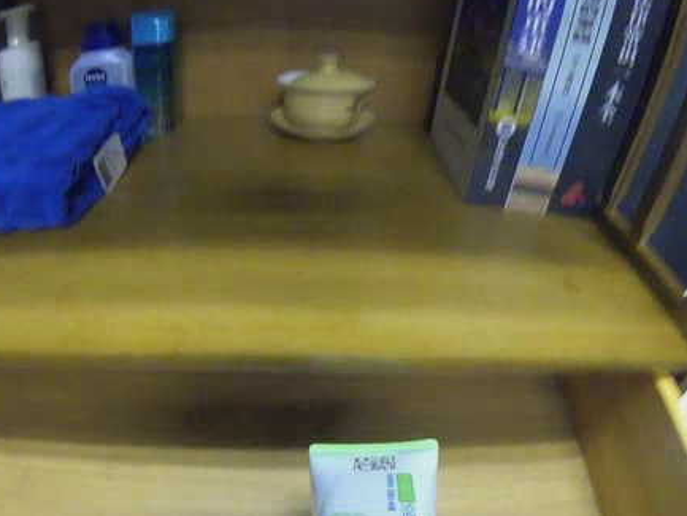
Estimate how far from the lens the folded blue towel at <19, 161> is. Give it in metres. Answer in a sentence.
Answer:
The depth of the folded blue towel at <19, 161> is 0.320 metres.
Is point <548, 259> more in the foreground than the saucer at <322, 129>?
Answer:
Yes.
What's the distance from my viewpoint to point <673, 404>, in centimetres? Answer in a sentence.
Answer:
Looking through the camera, point <673, 404> is about 24.6 centimetres away.
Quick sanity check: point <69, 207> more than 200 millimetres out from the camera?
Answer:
Yes.
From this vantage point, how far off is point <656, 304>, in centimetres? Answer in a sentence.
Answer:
Point <656, 304> sits 30.3 centimetres from the camera.
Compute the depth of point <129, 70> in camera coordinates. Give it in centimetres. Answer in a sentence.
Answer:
The range from the camera to point <129, 70> is 44.6 centimetres.
